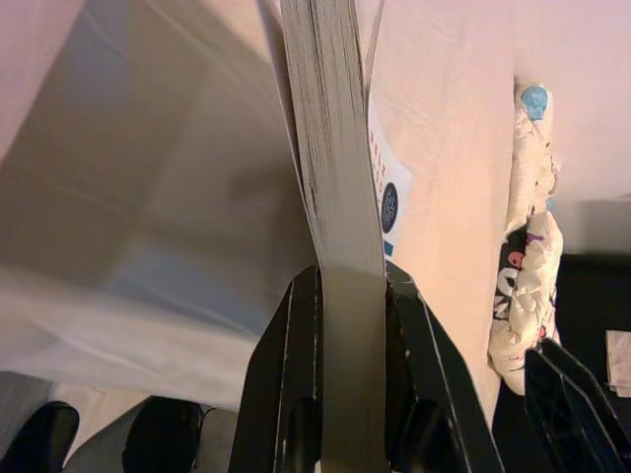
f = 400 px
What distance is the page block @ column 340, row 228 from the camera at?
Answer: 8.3cm
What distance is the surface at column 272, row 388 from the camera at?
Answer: 6.7cm
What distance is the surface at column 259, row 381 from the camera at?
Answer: 6.8cm
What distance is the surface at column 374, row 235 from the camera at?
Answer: 8.3cm
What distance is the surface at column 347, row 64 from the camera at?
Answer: 7.9cm
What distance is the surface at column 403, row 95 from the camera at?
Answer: 30.3cm
